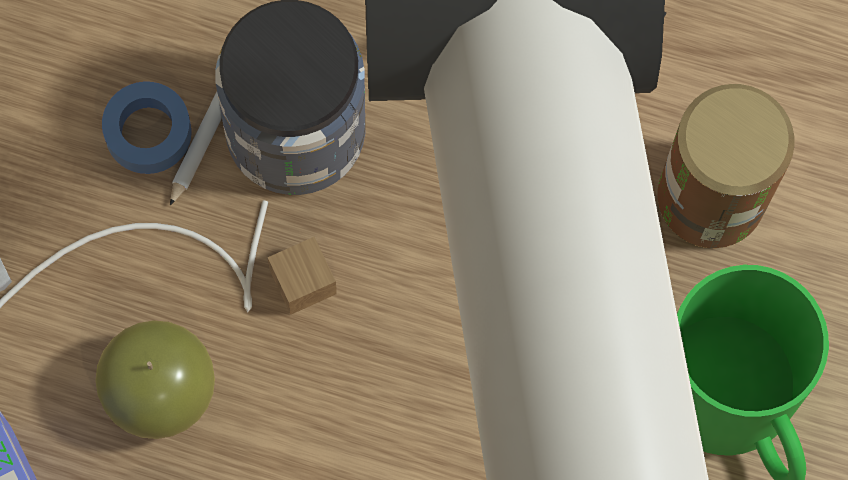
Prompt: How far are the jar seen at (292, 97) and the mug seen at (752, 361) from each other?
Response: 1.1 ft

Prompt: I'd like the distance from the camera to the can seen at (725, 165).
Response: 4.8 ft

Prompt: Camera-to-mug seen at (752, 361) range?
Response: 5.1 ft

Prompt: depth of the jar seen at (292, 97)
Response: 4.8 ft

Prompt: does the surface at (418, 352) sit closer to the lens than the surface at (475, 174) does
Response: no

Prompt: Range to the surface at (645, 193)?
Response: 3.3 ft

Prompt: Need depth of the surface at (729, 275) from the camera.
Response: 4.8 ft

